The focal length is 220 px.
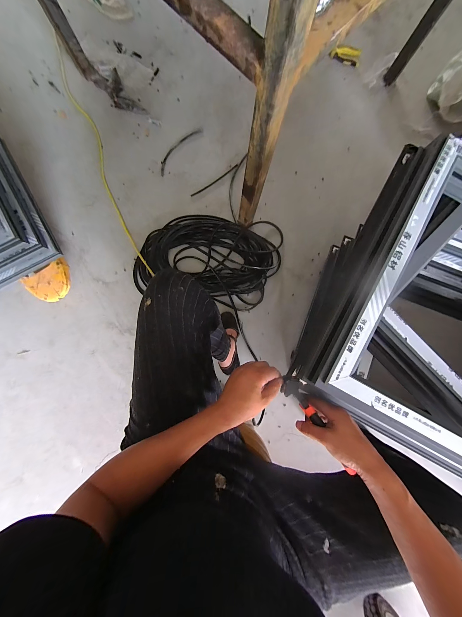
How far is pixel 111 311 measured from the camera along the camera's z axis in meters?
0.90

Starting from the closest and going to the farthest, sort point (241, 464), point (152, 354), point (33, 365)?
point (152, 354), point (241, 464), point (33, 365)

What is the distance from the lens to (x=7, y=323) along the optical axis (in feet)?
2.74

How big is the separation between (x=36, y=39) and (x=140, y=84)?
0.46 metres

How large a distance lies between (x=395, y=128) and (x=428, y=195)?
92.1 cm

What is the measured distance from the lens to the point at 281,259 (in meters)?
0.91

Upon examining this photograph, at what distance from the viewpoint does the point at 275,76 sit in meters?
0.35

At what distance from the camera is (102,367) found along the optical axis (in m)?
0.88

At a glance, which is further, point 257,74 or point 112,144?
point 112,144

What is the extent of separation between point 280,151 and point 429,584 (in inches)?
46.78

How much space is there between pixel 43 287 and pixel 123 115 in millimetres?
784

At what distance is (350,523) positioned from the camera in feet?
1.24

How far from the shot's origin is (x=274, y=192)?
36.92 inches

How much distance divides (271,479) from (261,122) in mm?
694

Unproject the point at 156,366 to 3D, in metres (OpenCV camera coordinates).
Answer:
(-0.124, 0.097, 0.362)

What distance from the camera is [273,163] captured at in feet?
3.03

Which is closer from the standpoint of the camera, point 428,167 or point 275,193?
point 428,167

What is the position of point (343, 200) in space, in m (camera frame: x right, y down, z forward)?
(0.483, -0.464, 0.938)

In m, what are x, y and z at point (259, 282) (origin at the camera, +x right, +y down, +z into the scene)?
(0.116, -0.106, 0.897)

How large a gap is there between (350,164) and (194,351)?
107.2cm

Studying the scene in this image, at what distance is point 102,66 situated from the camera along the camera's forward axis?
3.039 feet

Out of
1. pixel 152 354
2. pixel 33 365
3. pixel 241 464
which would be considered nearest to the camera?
pixel 152 354
